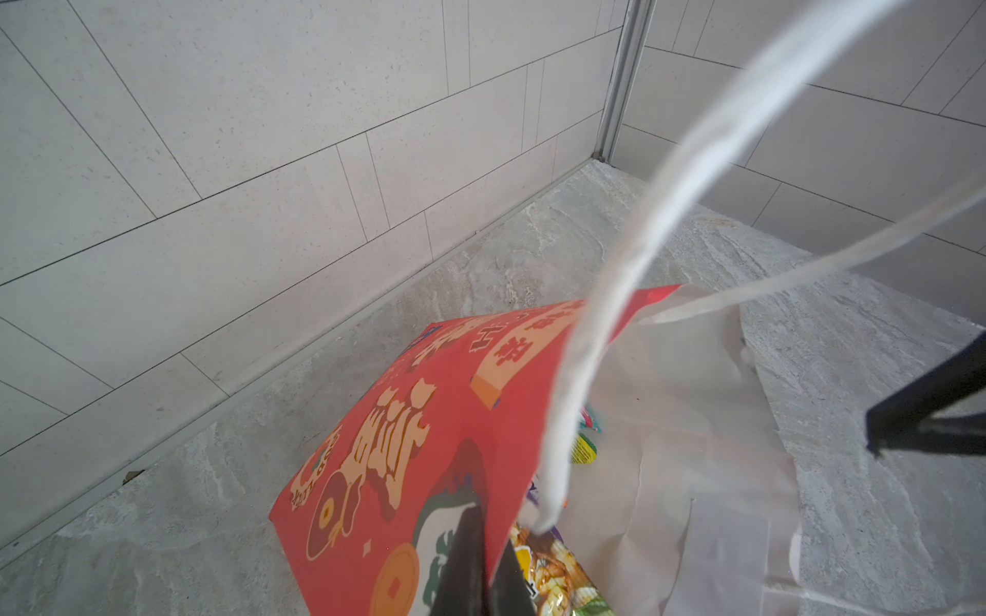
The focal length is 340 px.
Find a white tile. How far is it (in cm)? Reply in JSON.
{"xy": [121, 304], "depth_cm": 31.6}
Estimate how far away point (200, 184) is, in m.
0.316
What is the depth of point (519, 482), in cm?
8.5
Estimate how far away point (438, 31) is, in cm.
39.0
